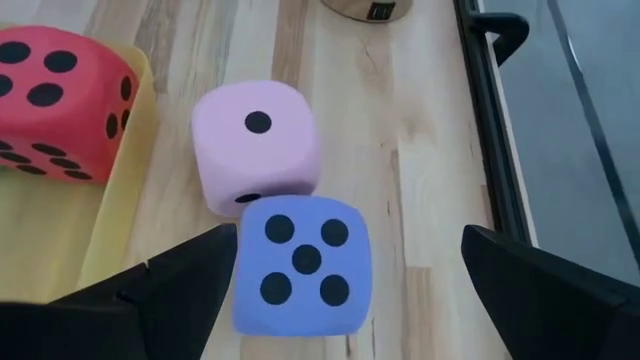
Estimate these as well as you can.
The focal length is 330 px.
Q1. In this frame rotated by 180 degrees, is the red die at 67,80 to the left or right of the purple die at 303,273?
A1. Right

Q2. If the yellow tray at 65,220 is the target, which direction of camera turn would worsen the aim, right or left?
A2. Right

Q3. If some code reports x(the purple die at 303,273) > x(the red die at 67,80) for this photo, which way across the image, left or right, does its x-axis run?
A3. Right

